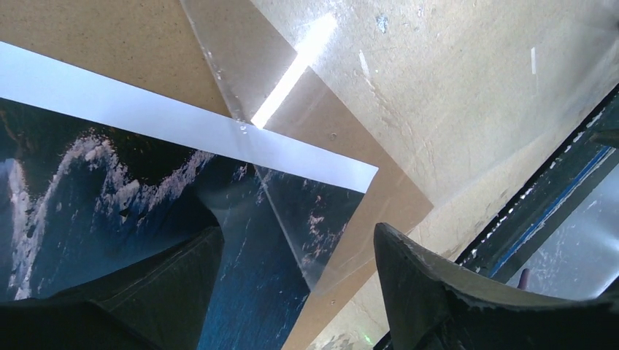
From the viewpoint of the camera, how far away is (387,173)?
0.628 feet

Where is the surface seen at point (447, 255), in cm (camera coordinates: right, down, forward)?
(11.9, 6.9, 28.0)

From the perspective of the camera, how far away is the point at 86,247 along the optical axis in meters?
0.125

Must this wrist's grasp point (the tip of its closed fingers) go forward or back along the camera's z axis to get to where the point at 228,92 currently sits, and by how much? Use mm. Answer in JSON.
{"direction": "back", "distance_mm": 23}

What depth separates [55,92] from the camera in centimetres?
9.9

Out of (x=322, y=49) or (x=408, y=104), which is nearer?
(x=322, y=49)

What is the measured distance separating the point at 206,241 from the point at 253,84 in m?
0.066

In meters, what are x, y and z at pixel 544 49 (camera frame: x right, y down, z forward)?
(0.158, -0.089, 0.213)

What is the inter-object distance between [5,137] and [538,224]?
16.12 inches

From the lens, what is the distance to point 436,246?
0.264 meters

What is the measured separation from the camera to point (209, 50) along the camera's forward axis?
0.115 m

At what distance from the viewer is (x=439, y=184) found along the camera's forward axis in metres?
0.224

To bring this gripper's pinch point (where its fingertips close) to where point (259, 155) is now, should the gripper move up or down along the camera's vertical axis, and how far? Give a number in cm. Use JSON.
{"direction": "up", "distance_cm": 3.5}

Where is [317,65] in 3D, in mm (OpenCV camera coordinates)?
(1, -50, 139)

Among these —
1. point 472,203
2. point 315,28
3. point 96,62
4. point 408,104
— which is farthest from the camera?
point 472,203

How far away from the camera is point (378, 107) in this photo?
167mm

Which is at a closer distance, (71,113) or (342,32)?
(71,113)

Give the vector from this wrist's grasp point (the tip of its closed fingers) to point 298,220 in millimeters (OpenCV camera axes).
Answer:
(-1, -2, 24)

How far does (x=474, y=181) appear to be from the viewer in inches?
9.69

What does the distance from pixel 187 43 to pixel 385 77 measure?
9.5 centimetres

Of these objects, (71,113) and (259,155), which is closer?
(71,113)

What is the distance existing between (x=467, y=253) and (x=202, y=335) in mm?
240

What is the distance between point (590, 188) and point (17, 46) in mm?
479

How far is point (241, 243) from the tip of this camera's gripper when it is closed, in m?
0.033

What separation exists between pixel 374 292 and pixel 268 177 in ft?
0.491

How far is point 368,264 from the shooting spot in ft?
0.740

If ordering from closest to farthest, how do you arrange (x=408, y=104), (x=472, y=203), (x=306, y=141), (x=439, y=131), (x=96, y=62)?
1. (x=96, y=62)
2. (x=306, y=141)
3. (x=408, y=104)
4. (x=439, y=131)
5. (x=472, y=203)
